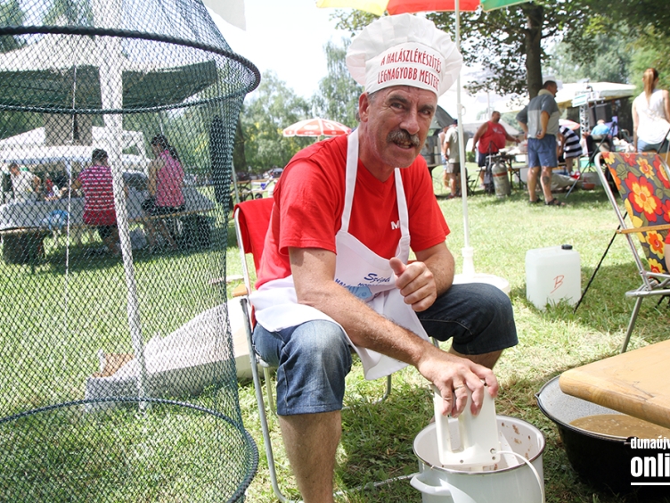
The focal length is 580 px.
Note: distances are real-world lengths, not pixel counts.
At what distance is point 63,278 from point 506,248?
4.79 meters

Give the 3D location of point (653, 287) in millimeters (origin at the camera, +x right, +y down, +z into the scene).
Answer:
(1544, 175, 2808)

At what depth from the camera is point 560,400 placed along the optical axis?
213 cm

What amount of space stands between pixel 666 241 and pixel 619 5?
9.97 meters

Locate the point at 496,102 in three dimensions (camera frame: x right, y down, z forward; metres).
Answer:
(5.88, -5.43, 21.09)

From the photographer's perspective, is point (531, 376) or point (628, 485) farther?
point (531, 376)

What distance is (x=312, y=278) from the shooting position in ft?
5.65

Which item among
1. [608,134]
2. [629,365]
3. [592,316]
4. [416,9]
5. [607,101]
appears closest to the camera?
[629,365]

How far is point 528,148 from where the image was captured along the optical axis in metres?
9.09

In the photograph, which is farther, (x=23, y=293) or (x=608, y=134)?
(x=608, y=134)

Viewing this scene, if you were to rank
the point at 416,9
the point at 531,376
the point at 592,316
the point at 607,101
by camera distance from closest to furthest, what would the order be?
the point at 531,376 → the point at 592,316 → the point at 416,9 → the point at 607,101

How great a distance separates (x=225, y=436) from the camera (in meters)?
2.16

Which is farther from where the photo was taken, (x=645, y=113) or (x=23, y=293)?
(x=645, y=113)

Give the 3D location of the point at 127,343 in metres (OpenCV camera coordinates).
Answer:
(-1.01, 0.45, 2.84)

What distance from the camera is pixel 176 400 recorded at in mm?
2273

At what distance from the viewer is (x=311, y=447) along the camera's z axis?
4.93ft

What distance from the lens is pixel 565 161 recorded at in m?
12.0

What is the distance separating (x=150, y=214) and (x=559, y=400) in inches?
64.8

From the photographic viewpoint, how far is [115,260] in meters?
2.25

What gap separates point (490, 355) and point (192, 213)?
1.11 metres

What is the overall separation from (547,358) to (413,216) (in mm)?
1301

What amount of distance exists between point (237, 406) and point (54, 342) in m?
1.34

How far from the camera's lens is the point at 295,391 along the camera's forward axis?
4.91 ft
